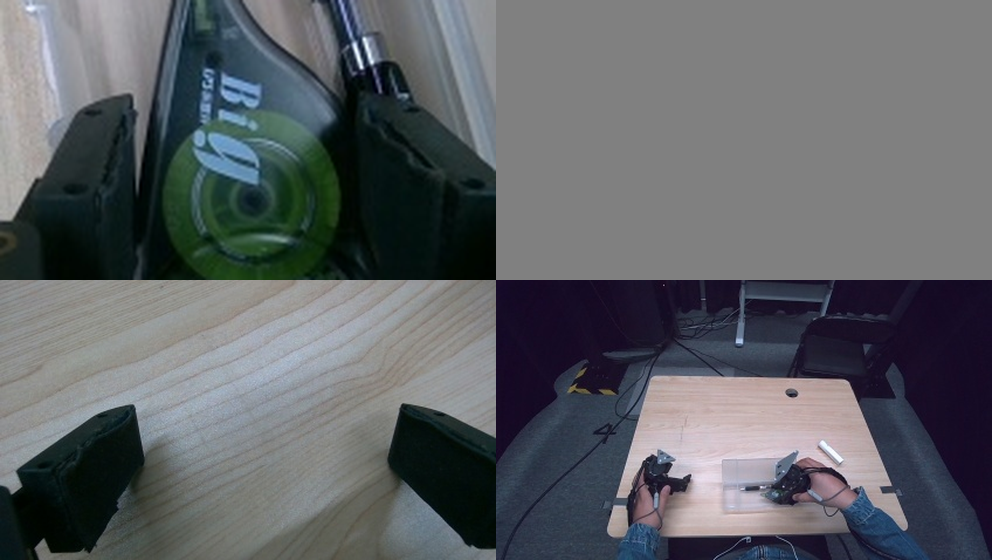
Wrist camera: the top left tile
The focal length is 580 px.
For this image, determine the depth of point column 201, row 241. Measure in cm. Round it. Approximately 9 cm
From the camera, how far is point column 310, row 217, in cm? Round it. Approximately 9 cm
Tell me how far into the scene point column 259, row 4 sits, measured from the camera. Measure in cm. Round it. Approximately 12 cm
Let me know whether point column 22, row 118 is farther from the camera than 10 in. No
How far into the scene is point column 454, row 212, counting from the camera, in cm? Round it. Approximately 7 cm
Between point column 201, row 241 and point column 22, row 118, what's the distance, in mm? Approximately 56 mm
